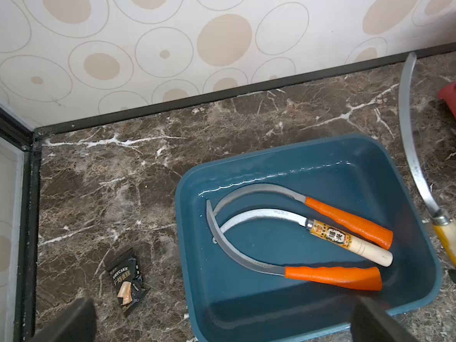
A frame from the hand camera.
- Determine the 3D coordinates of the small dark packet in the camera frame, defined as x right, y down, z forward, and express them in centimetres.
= [-15.2, 15.8, 39.9]
